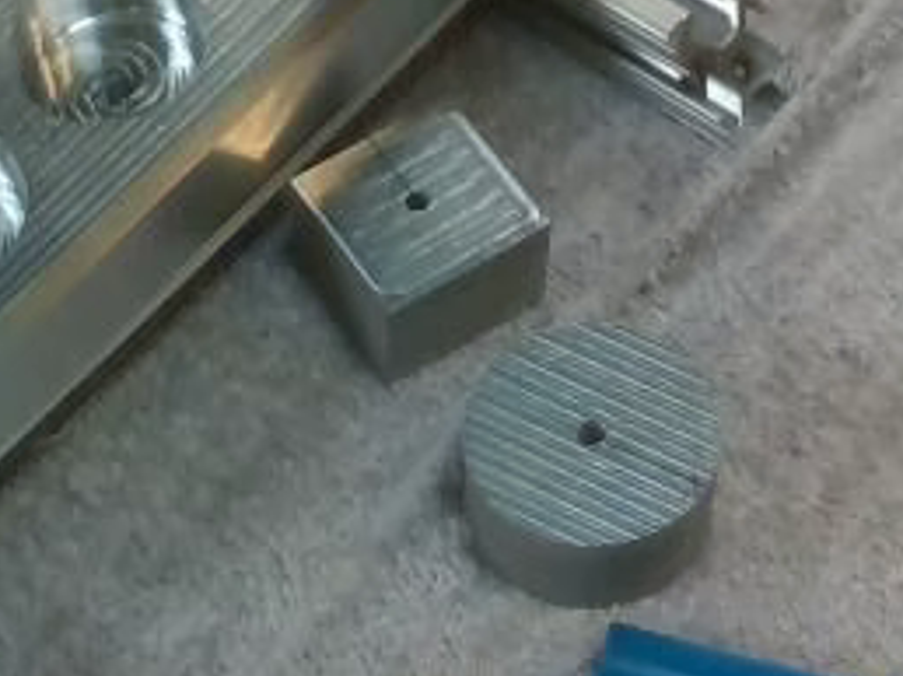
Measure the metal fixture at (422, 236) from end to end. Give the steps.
Physical size ≈ 4.7 cm
Endpoints: (321, 290), (520, 185)
Apparent size = √((520 − 321)² + (290 − 185)²) = 225 px
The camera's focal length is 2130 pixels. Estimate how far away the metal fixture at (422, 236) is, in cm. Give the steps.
Distance from the camera = focal length × physical size / apparent size = 2130 × 4.7 / 225 = 44.5 cm
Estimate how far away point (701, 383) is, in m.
0.414
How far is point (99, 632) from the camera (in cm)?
44.1
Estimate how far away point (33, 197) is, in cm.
42.1
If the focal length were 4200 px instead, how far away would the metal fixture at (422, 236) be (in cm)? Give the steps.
Distance from the camera = focal length × physical size / apparent size = 4200 × 4.7 / 225 = 87.7 cm
